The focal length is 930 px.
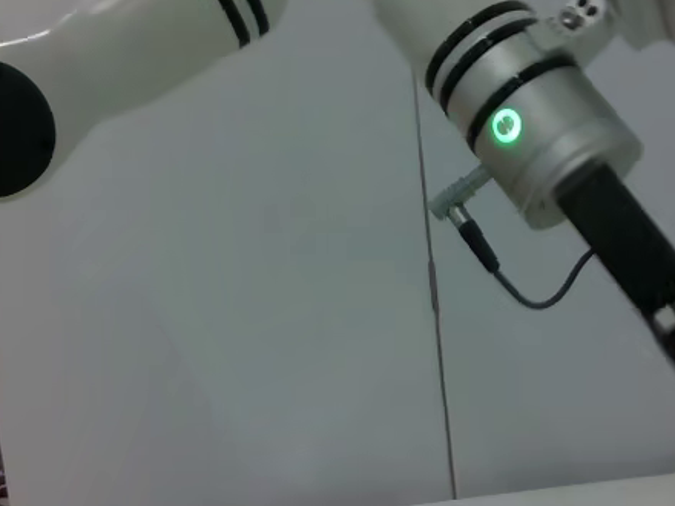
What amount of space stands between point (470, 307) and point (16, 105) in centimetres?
42.9

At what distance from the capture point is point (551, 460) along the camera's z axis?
2.464 feet

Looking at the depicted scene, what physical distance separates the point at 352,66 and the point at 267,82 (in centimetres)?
6.7

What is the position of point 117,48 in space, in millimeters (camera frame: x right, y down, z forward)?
(-100, -93, 430)

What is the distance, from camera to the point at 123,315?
748mm

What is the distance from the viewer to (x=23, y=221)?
0.744m

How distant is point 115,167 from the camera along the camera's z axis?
741 millimetres

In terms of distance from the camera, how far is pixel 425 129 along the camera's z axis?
0.732 meters

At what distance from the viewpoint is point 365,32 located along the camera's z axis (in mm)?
732

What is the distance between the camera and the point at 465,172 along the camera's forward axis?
2.403 ft

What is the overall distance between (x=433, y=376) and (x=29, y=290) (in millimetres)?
330

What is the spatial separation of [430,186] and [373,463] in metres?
0.231

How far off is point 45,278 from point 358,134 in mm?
274

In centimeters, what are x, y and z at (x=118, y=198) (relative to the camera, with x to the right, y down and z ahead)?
(-17.3, -4.3, 74.2)

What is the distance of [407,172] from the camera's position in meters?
0.736

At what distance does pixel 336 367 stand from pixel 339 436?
0.188ft

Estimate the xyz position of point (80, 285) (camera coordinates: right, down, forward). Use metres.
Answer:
(-0.205, 0.027, 0.747)

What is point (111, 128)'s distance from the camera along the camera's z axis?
73.9 cm
